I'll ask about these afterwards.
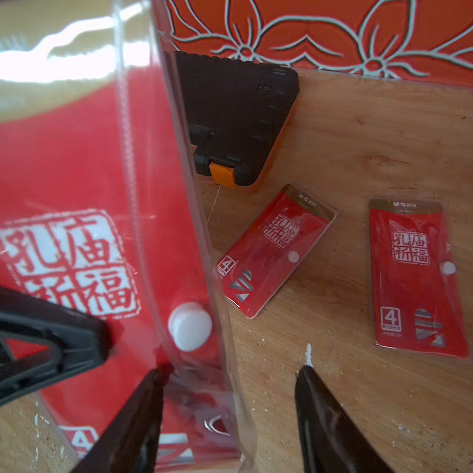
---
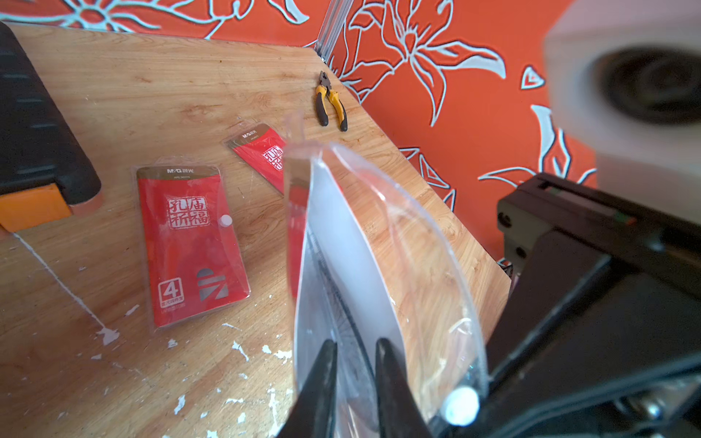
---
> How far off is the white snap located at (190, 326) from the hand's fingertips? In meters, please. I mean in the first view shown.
approximately 0.027 metres
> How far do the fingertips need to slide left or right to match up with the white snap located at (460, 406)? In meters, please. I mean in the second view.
0.033 metres to the right
